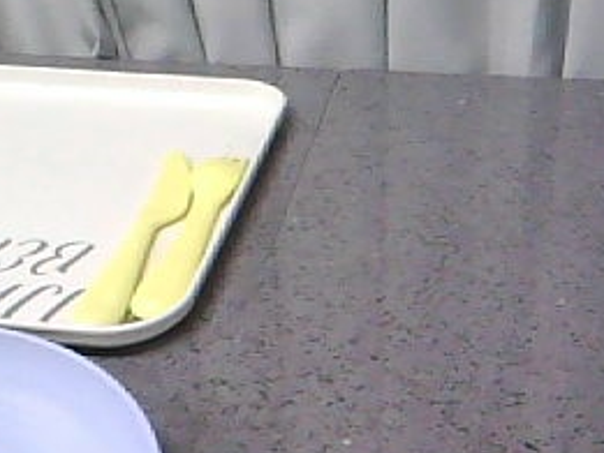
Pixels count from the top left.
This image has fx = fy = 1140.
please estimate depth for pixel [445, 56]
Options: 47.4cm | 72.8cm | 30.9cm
72.8cm
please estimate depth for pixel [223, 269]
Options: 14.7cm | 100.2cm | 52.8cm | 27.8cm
52.8cm
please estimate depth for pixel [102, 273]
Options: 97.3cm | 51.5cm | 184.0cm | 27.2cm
51.5cm
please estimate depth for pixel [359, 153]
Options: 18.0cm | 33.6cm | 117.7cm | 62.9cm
62.9cm
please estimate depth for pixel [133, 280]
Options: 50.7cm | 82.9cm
50.7cm
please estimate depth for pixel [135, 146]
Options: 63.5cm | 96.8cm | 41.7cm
63.5cm
